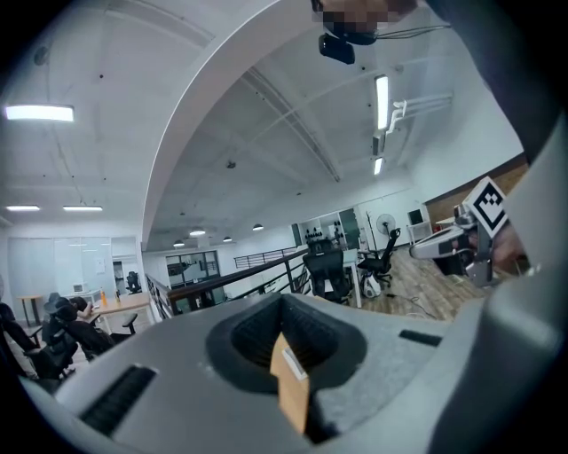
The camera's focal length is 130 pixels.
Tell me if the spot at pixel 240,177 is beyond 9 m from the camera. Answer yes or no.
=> no
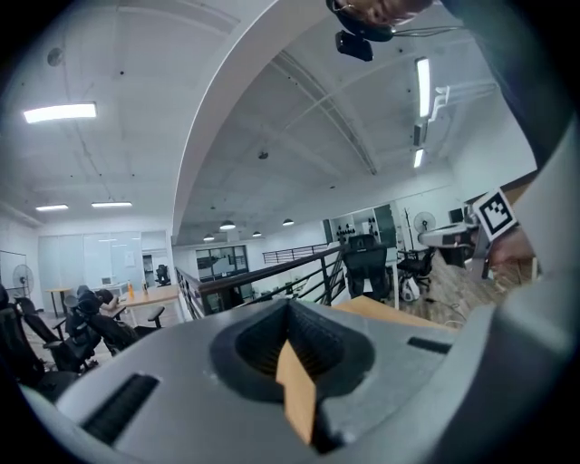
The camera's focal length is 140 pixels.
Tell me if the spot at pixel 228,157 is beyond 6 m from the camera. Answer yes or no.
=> no
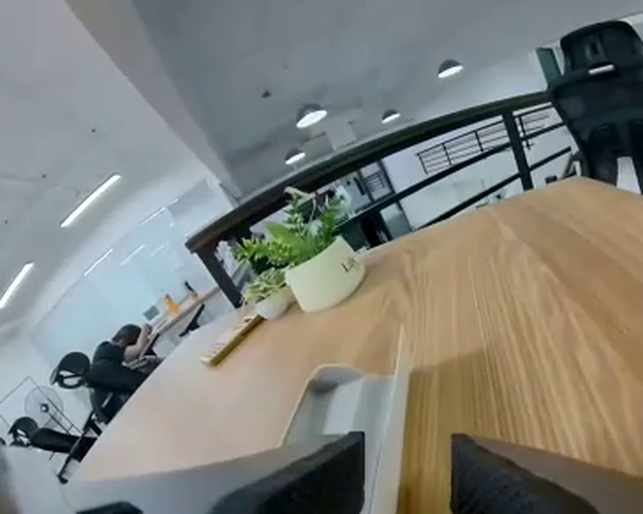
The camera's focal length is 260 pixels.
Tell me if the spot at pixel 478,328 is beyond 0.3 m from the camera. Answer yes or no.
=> no
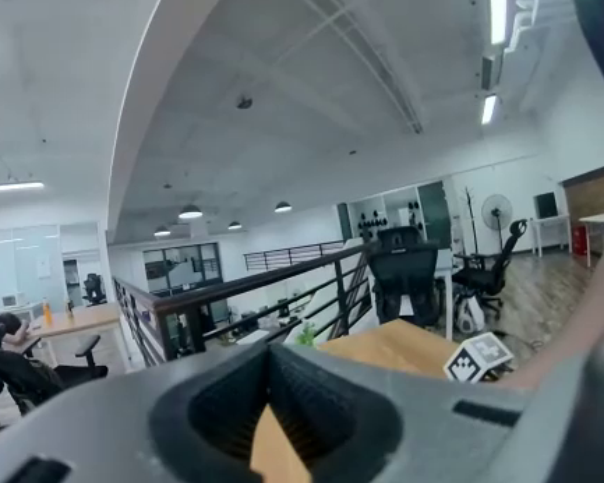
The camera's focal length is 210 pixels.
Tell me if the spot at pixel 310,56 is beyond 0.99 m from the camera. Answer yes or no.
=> yes
